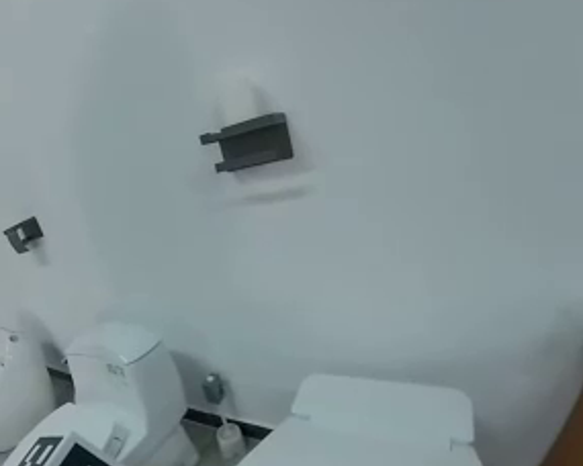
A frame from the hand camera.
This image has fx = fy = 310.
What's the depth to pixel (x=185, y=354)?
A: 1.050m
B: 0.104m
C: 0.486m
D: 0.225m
A
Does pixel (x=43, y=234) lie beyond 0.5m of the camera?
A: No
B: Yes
B
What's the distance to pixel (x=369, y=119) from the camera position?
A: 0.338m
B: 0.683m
B
